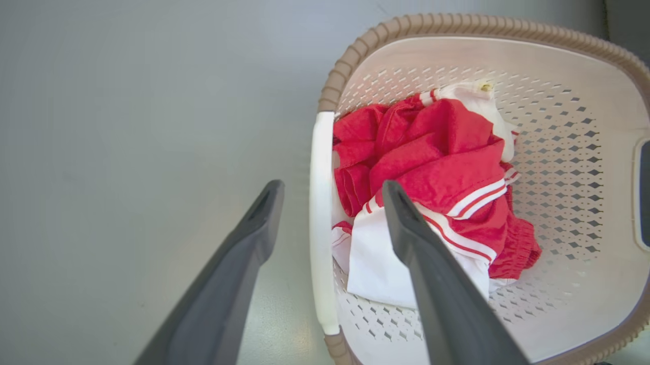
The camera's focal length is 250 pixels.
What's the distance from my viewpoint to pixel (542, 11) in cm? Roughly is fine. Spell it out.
Thirty-four centimetres.
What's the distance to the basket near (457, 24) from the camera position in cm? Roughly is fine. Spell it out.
Fourteen centimetres.
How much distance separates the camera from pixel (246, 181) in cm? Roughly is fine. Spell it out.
Twenty-six centimetres.
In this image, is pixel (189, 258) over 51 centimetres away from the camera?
No.
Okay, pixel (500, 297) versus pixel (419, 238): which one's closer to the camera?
Pixel (419, 238).
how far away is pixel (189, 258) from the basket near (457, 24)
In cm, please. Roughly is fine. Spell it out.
Twenty-nine centimetres.
